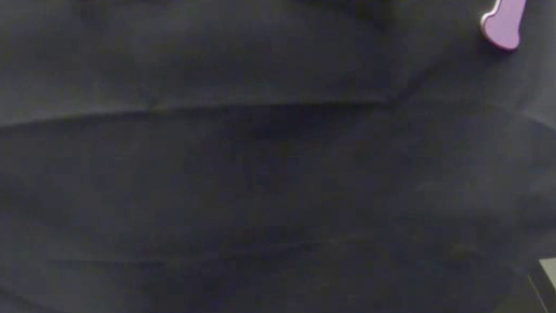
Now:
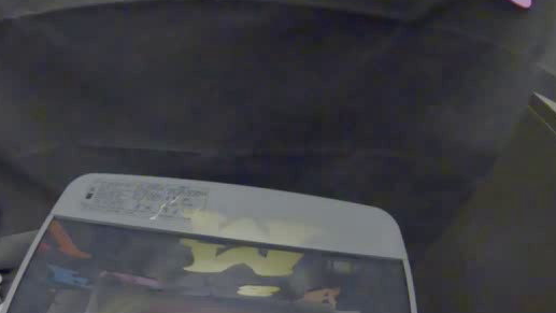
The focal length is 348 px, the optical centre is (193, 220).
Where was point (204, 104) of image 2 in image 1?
[163, 219]
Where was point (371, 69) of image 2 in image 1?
[344, 160]
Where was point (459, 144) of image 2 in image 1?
[441, 213]
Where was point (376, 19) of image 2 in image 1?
[350, 105]
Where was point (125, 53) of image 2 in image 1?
[68, 173]
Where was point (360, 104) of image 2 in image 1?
[333, 198]
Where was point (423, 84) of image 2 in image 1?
[401, 164]
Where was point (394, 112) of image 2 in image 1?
[370, 198]
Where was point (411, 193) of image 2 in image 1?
[391, 265]
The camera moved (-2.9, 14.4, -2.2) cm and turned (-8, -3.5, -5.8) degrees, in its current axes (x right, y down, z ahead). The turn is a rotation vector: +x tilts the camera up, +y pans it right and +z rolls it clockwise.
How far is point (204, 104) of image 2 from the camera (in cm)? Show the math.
Same point in image 1: (163, 219)
Lens distortion: too large to triangulate
Estimated depth: about 55.8 cm
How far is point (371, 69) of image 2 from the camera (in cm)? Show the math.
Same point in image 1: (344, 160)
Lens distortion: too large to triangulate
Estimated depth: about 46.1 cm
